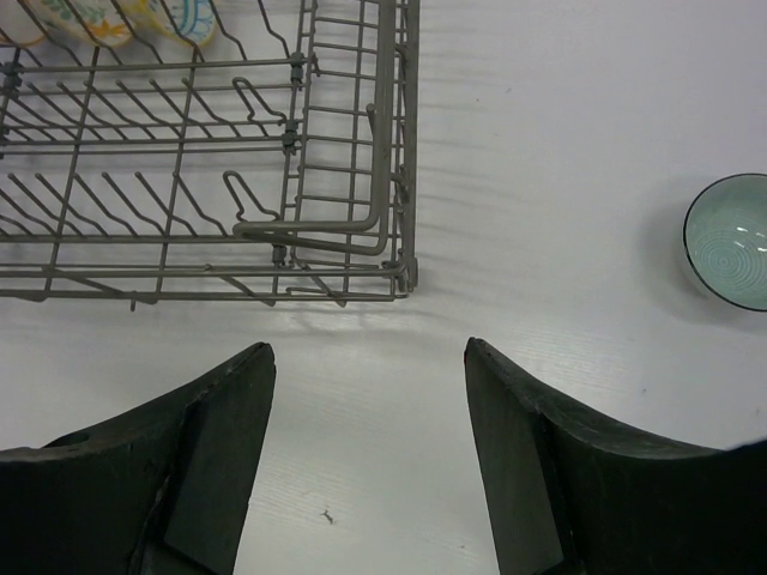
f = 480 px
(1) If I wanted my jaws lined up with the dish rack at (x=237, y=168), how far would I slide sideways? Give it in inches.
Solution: Left by 5.3 inches
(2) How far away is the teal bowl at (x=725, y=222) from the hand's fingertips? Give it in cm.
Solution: 39.4 centimeters
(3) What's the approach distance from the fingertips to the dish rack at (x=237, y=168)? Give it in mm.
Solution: 301 millimeters
